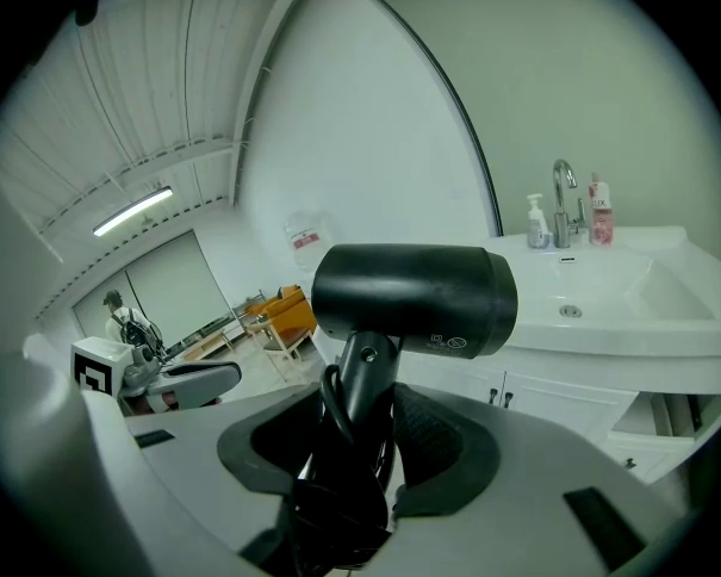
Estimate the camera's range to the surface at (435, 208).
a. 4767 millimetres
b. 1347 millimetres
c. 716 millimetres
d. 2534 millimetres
c
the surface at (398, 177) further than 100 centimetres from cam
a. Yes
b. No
b
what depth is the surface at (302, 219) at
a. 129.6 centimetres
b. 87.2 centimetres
a
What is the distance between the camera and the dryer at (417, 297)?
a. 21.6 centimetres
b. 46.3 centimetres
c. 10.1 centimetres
c
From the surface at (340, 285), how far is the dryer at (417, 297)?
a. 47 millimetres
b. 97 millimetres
a
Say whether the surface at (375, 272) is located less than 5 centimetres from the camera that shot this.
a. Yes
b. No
b
